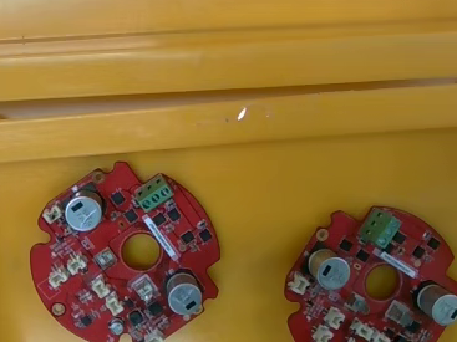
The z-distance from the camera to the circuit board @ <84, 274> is 23.9 cm.
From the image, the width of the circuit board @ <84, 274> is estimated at 9.2 cm.
